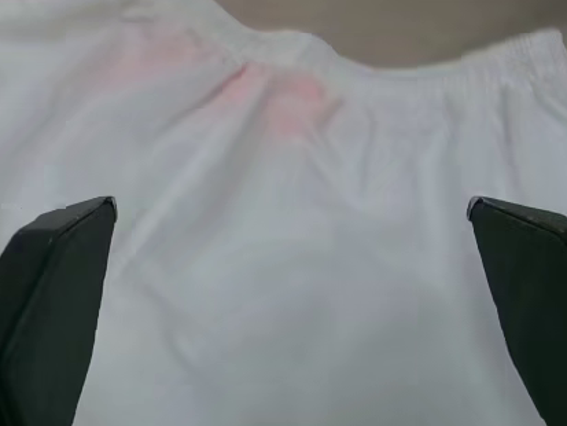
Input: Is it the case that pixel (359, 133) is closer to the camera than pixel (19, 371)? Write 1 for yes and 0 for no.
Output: 0
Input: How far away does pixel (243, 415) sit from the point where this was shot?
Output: about 19.2 centimeters
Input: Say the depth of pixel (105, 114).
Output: about 28.8 centimeters
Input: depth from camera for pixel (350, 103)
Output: about 28.9 centimeters
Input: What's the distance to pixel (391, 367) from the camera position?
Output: about 20.4 centimeters
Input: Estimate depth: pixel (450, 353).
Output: about 20.7 centimeters
